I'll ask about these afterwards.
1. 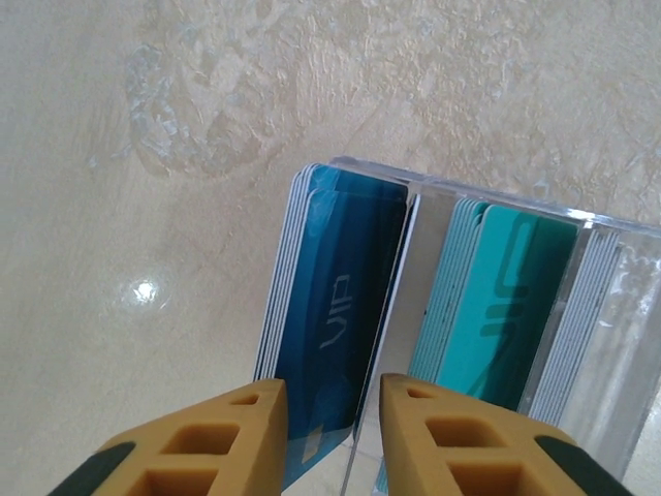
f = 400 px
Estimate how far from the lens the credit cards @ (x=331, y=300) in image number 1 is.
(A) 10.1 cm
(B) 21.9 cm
(A) 10.1 cm
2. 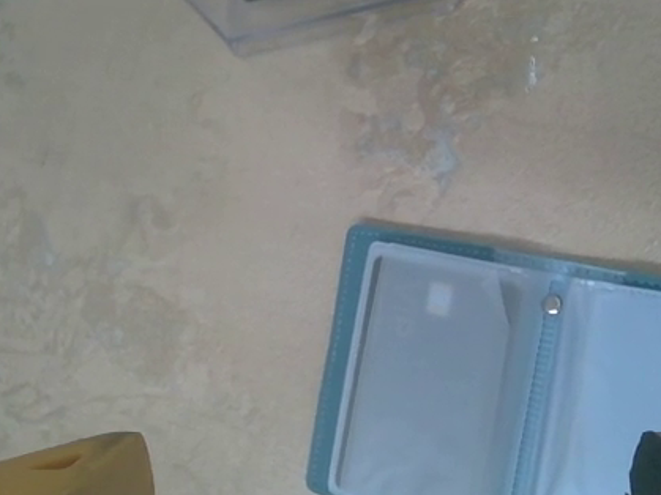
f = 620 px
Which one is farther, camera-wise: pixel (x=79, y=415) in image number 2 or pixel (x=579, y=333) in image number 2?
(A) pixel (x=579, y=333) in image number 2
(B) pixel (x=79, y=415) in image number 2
(B) pixel (x=79, y=415) in image number 2
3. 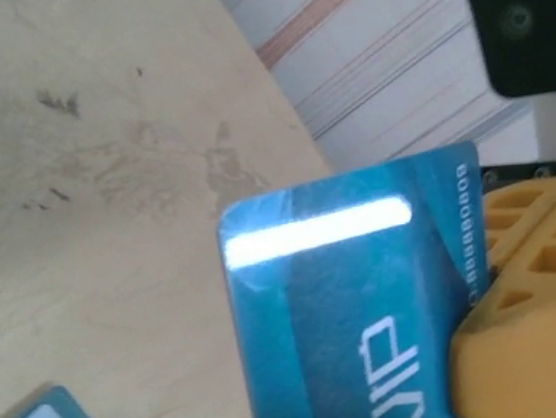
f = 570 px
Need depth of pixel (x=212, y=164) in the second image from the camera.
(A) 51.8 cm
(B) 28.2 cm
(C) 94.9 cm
(B) 28.2 cm
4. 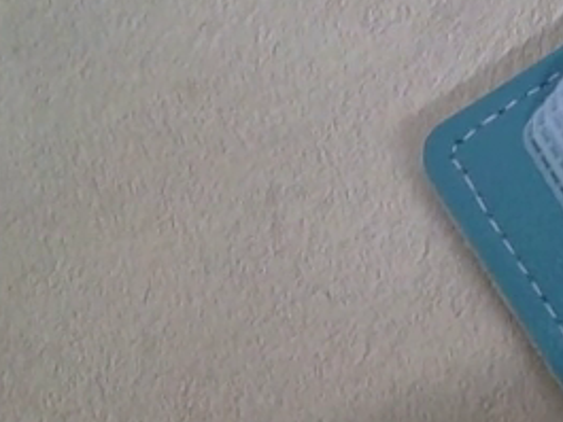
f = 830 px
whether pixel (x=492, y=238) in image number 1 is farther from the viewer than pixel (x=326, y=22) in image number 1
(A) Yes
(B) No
(B) No
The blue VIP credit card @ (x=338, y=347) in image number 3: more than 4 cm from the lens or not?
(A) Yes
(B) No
(A) Yes
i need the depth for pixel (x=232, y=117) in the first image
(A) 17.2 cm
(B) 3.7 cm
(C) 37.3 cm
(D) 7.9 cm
(A) 17.2 cm
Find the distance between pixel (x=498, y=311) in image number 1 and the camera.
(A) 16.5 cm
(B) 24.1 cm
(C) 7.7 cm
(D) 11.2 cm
(D) 11.2 cm
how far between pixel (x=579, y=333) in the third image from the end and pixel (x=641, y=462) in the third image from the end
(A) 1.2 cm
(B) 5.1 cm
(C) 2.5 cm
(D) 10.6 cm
(D) 10.6 cm
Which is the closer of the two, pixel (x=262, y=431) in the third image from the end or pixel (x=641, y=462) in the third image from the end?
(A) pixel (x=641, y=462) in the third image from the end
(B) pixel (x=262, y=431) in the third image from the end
(A) pixel (x=641, y=462) in the third image from the end
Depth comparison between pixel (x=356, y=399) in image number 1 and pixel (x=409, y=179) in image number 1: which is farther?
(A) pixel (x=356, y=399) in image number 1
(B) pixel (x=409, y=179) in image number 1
(B) pixel (x=409, y=179) in image number 1
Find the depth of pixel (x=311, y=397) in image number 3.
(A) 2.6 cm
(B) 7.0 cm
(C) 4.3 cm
(B) 7.0 cm
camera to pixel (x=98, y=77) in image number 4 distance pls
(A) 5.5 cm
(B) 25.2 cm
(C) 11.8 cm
(C) 11.8 cm
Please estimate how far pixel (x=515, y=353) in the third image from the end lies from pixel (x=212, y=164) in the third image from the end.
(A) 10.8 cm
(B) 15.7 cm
(B) 15.7 cm
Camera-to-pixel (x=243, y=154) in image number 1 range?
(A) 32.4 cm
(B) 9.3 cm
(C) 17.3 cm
(C) 17.3 cm
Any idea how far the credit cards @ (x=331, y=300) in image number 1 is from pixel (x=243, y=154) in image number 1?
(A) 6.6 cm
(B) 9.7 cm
(B) 9.7 cm
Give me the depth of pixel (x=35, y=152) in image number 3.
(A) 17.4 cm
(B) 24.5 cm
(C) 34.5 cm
(C) 34.5 cm
